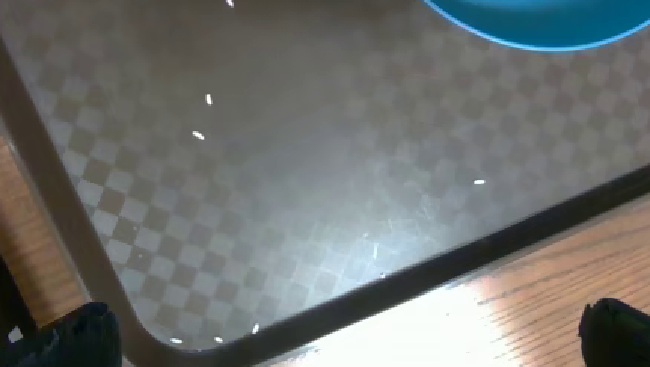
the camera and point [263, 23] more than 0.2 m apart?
yes

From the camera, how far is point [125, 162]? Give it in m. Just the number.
0.267

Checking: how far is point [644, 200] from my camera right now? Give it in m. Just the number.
0.284

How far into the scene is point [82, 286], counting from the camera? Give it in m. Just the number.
0.269

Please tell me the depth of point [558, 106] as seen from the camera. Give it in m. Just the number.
0.279

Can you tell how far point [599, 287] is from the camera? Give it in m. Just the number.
0.303

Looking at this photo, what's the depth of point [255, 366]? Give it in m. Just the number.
0.282

